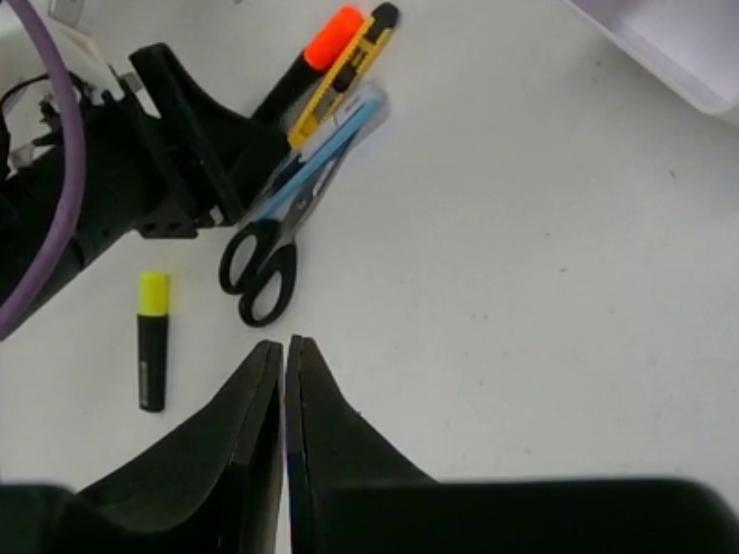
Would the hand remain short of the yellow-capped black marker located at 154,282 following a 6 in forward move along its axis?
Yes

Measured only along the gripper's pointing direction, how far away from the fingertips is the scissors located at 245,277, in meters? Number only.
0.213

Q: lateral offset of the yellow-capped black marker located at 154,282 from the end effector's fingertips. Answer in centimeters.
11.0 to the left

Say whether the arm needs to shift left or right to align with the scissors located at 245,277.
left

